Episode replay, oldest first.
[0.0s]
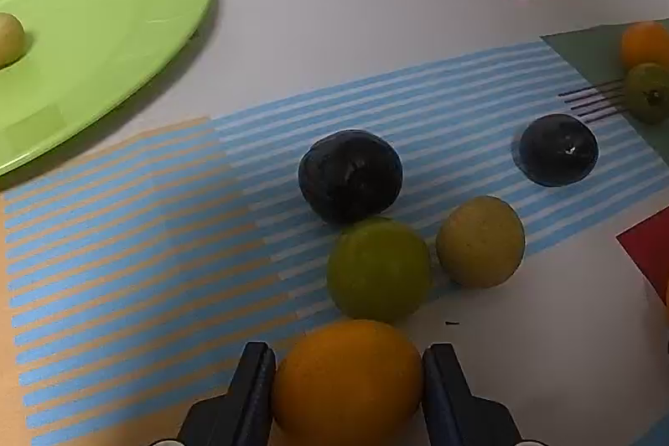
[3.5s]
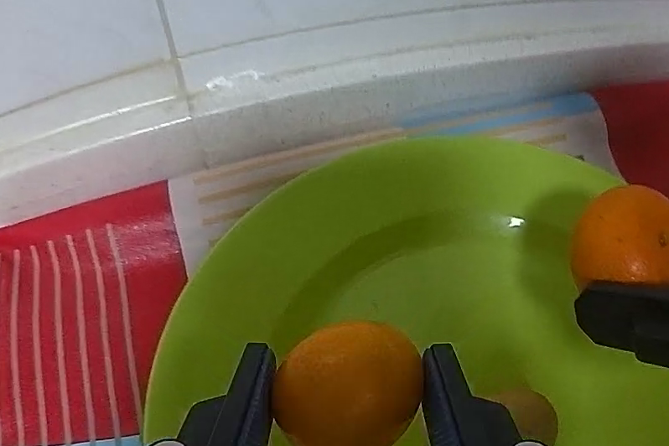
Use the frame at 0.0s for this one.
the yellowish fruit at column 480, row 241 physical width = 3 cm.
